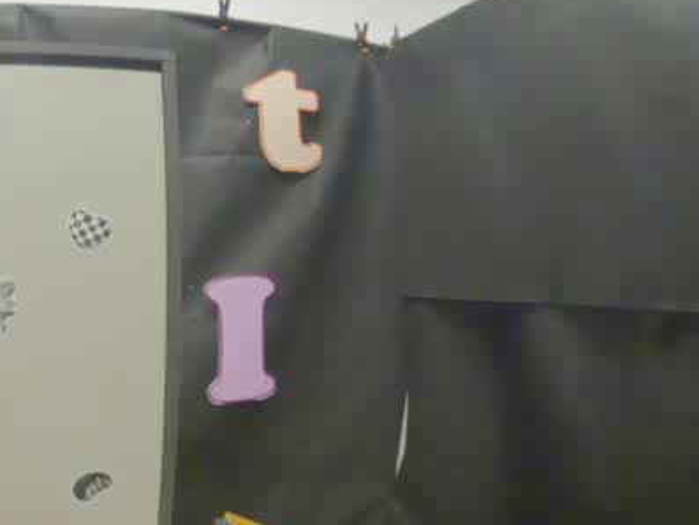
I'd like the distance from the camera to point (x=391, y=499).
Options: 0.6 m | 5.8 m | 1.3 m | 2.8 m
1.3 m
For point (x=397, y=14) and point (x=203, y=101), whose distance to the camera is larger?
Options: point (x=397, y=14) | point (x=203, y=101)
point (x=397, y=14)
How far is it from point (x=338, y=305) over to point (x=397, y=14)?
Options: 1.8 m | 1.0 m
1.0 m
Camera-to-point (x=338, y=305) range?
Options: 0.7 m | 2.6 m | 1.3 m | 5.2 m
1.3 m
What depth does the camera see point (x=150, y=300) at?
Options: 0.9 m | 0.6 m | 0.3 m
0.6 m
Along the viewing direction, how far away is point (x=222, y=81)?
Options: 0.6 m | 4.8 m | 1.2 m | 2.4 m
1.2 m
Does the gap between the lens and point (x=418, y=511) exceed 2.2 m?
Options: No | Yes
No
